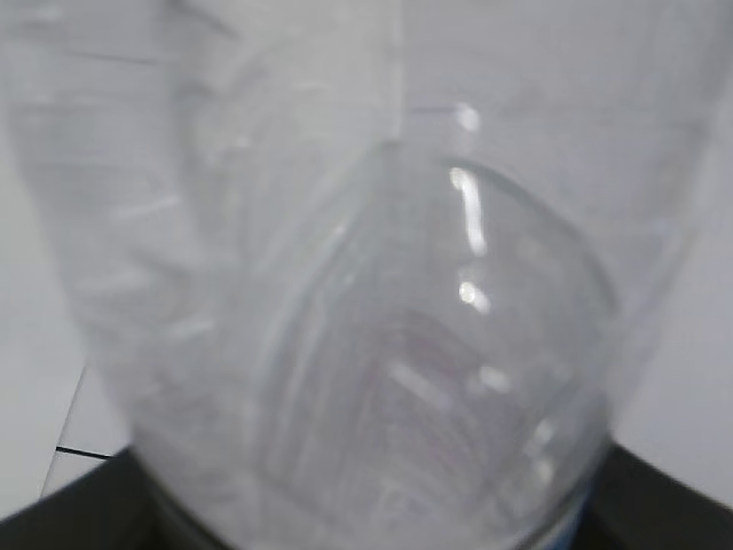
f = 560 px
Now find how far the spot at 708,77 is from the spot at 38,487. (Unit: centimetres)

Just about 65.4 centimetres.

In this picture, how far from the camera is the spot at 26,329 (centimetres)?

Roughly 48.1 centimetres from the viewpoint.

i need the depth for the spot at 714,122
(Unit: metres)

The depth is 0.412 metres.

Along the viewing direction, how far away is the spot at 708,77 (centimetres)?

Depth: 41.9 centimetres.

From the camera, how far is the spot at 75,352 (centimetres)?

I'd estimate 54.6 centimetres.

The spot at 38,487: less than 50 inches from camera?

Yes.

